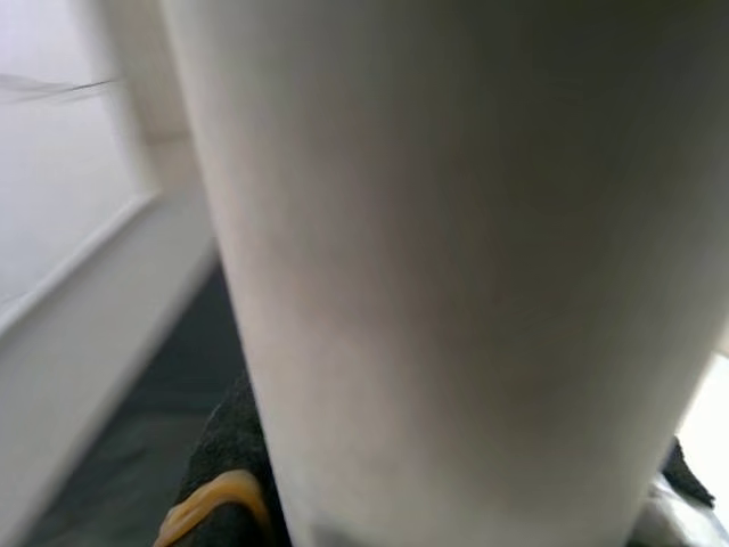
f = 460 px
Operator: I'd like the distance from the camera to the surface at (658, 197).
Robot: Roughly 4.1 cm
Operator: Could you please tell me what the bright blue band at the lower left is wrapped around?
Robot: The band at the lower left is actually a tan or yellowish-orange colour, and it's around something dark.
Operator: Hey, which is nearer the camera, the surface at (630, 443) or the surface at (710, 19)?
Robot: The surface at (710, 19)
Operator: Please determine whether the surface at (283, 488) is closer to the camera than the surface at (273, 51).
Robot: No
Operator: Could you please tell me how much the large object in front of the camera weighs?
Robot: I can't tell its weight from a photo.
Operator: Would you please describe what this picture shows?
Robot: A large, blurry, pale greyish object with a smooth surface fills most of the view, with dark material and a tan band at the lower left and a white and grey background behind it.
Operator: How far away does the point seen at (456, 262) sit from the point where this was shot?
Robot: Roughly 4.4 cm
